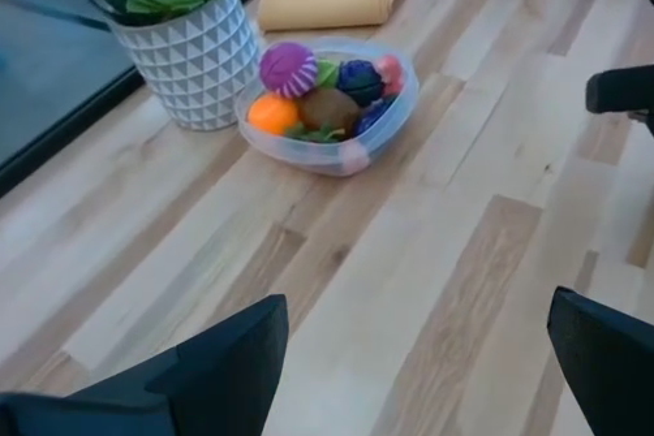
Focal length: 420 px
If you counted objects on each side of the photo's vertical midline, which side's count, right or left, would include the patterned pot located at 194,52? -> Left.
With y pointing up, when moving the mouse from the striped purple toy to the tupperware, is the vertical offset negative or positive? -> Negative.
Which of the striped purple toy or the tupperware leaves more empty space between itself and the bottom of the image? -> The striped purple toy.
